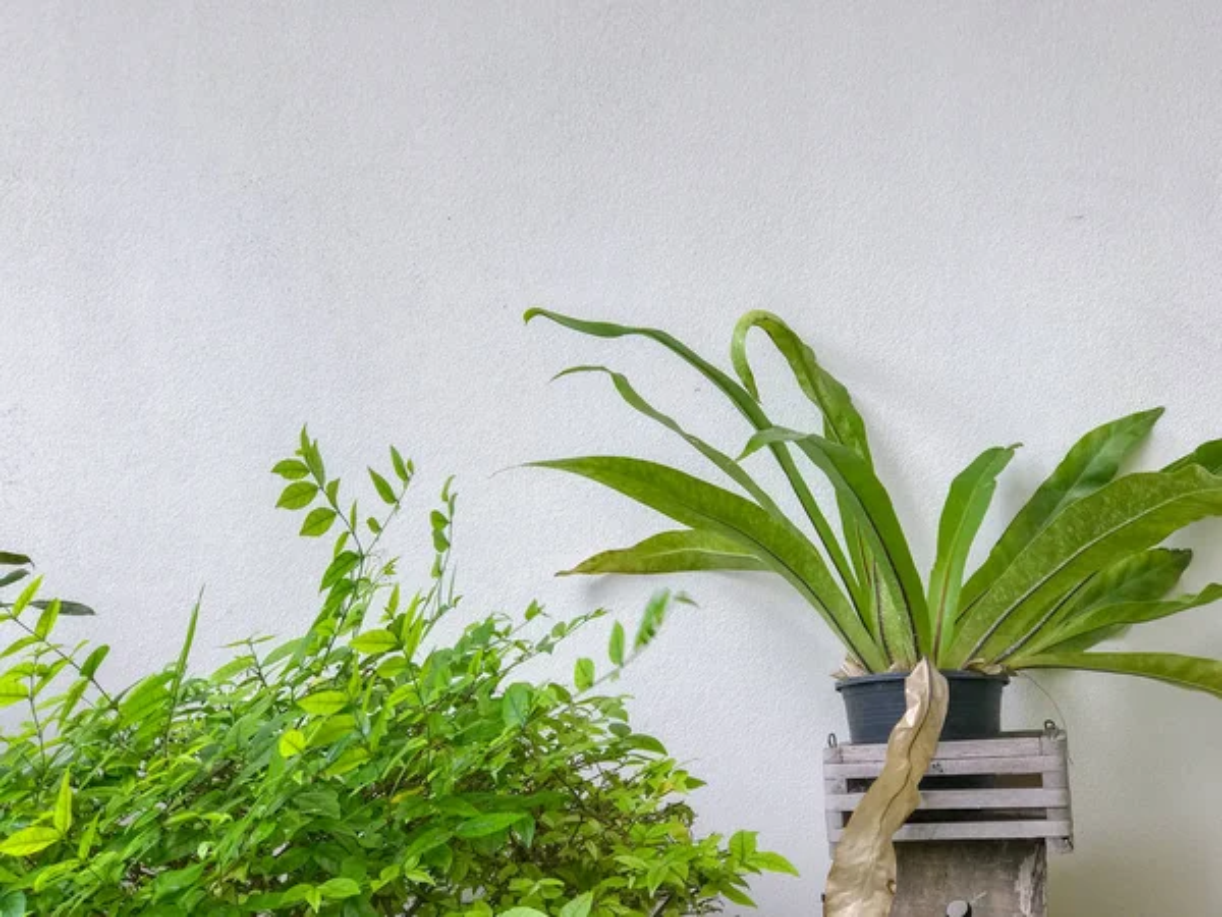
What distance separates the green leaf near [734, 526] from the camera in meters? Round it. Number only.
2.3
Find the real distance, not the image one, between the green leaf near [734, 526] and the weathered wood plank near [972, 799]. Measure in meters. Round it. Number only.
0.4
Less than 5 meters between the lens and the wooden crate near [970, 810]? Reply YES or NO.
YES.
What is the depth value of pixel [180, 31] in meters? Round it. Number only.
2.6
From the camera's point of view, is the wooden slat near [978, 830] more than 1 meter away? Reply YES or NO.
YES.
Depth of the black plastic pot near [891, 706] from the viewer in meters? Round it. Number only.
2.2
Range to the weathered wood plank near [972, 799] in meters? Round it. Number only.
2.1
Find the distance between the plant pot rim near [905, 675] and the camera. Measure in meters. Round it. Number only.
2.2
